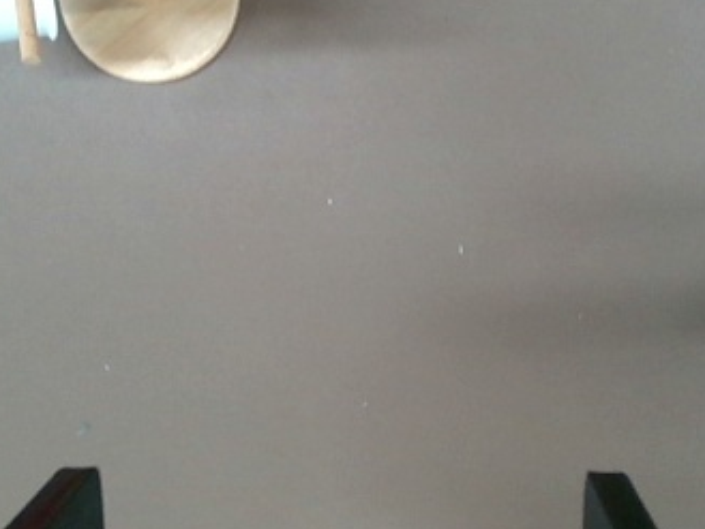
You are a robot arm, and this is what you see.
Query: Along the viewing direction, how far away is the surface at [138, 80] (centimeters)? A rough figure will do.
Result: 58
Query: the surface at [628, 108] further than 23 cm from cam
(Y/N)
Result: Y
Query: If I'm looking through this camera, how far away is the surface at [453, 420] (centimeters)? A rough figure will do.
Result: 61
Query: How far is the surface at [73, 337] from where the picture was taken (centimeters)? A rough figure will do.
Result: 62
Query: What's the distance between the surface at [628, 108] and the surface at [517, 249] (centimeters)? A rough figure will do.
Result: 13
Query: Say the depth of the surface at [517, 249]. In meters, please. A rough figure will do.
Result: 0.59
